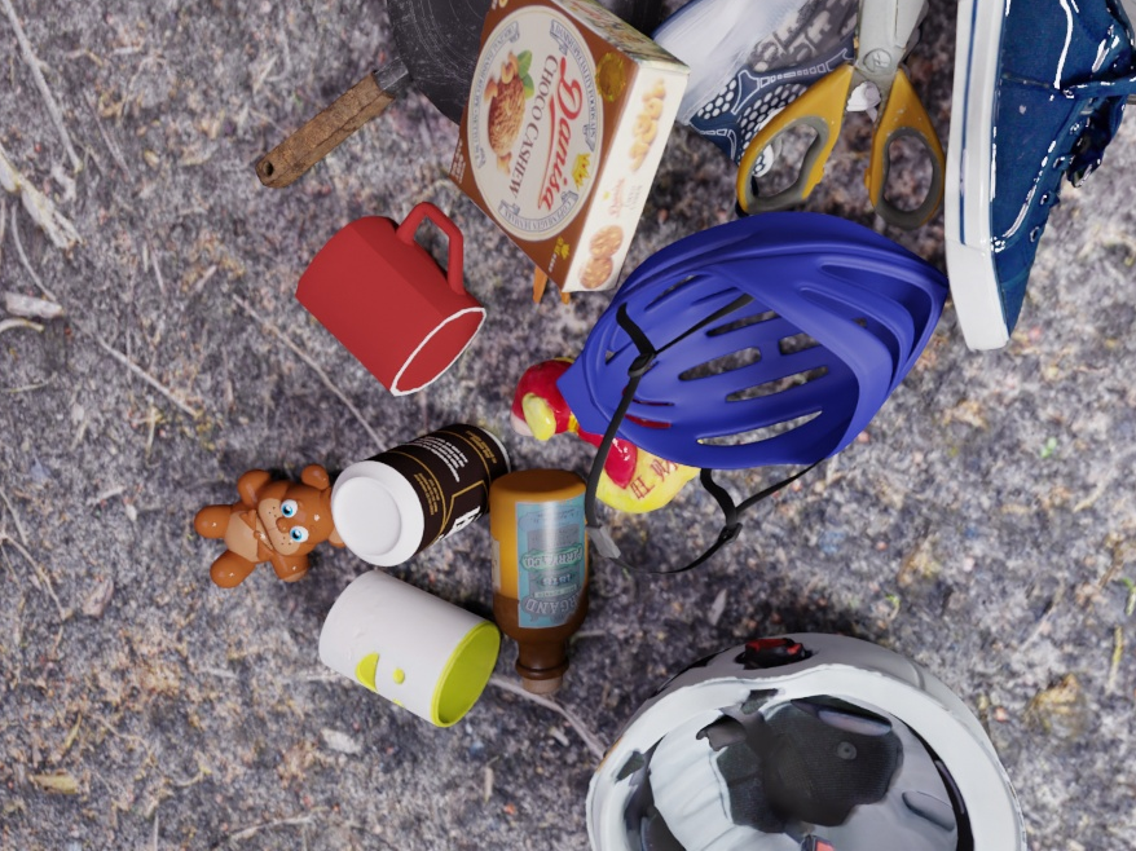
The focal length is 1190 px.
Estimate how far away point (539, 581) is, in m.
0.812
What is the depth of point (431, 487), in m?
0.789
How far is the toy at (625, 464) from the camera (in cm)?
80.6
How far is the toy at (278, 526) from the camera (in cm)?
91.8
